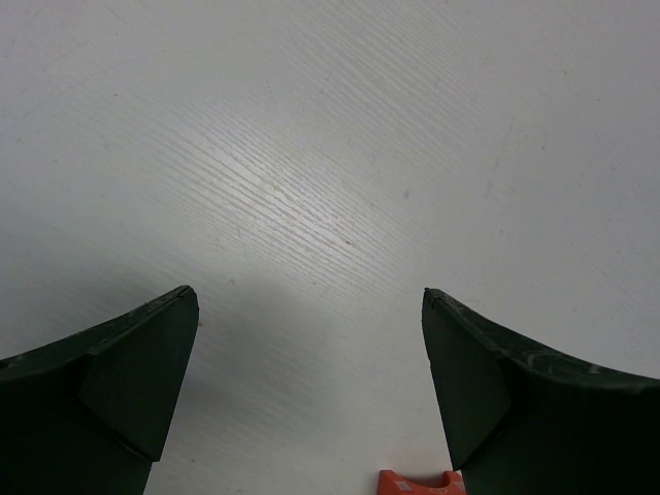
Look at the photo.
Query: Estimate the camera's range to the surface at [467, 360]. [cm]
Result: 10.2 centimeters
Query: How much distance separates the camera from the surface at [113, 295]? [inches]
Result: 8.4 inches
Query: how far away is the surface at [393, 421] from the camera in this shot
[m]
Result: 0.264 meters
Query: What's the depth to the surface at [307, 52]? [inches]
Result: 9.6 inches
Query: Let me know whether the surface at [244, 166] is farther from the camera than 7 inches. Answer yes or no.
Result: Yes
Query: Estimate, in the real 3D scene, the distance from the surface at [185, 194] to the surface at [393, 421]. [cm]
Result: 19.3 centimeters
